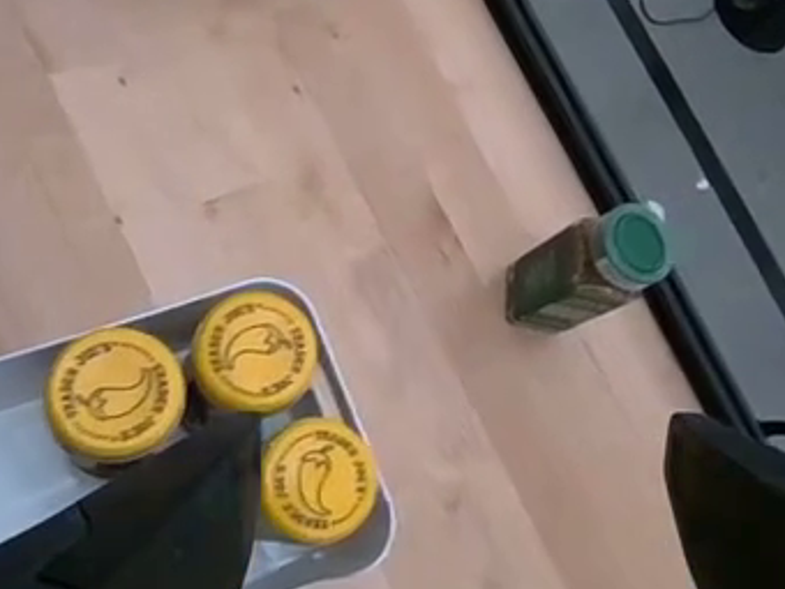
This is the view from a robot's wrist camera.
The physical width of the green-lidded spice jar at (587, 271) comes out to 0.053 m.
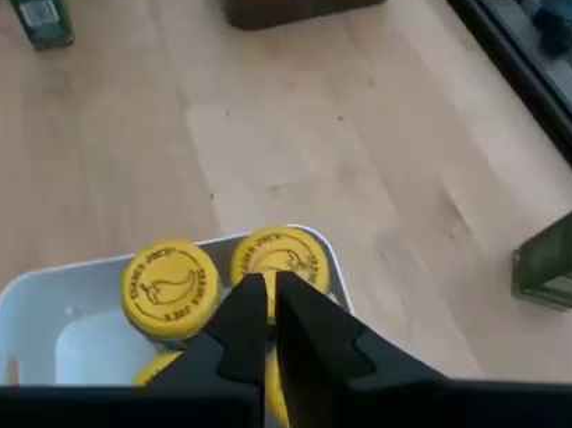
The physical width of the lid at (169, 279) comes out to 0.046 m.
